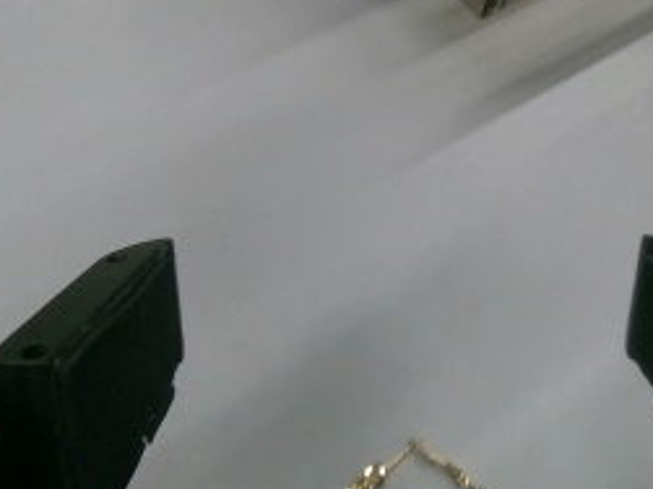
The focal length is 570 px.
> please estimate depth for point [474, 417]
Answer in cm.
I'd say 14.1cm.
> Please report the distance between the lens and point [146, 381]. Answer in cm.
Around 8.4cm.
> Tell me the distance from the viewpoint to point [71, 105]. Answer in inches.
I'd say 7.6in.
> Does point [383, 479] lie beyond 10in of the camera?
no
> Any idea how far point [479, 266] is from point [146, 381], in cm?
I'd say 10.5cm.
